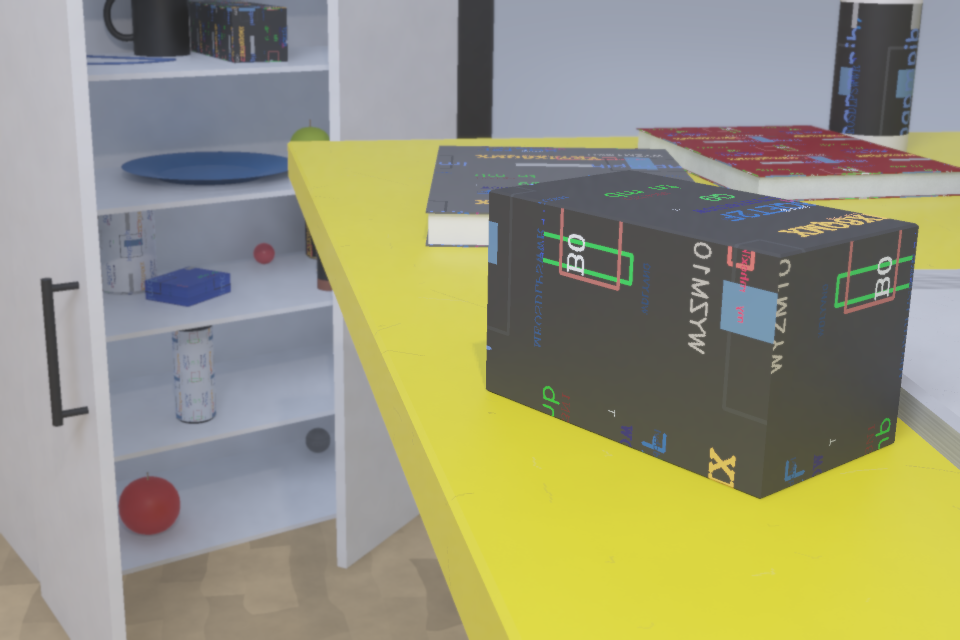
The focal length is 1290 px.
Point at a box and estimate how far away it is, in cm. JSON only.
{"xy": [701, 322], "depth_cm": 37.4}
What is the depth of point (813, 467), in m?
0.383
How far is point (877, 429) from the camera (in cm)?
40.3
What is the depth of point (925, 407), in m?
0.416
